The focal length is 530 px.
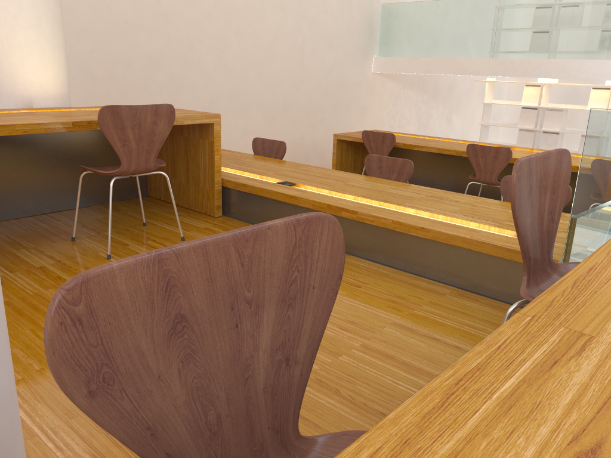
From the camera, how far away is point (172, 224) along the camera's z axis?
9.85ft

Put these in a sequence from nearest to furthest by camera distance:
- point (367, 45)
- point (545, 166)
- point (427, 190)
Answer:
point (545, 166) < point (427, 190) < point (367, 45)

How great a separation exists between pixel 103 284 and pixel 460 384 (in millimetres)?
326

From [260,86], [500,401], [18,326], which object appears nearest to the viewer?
[500,401]

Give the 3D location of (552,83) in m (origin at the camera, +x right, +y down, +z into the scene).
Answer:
(3.47, -2.04, 7.43)

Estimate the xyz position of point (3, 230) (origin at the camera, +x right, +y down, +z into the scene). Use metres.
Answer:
(-1.60, 0.01, 2.80)

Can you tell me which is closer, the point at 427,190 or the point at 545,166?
the point at 545,166

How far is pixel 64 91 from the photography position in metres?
3.15

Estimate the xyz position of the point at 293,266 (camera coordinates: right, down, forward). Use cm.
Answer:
(-2, 5, 65)

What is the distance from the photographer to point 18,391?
144 cm

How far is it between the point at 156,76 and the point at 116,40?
54 cm

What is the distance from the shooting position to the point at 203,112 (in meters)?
3.06

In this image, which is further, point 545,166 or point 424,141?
point 424,141

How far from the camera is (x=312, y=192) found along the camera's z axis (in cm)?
286

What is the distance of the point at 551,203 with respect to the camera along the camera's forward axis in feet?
4.40

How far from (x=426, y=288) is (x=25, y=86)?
2451 millimetres

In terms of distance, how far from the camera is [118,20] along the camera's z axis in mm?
5033

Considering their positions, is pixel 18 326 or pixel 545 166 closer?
pixel 545 166

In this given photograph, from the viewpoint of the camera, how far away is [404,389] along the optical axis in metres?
1.51

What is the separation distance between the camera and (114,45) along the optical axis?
505cm

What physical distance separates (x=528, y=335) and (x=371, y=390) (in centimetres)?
100

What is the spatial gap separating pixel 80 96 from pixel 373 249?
366 cm

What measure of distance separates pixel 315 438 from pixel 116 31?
517 centimetres
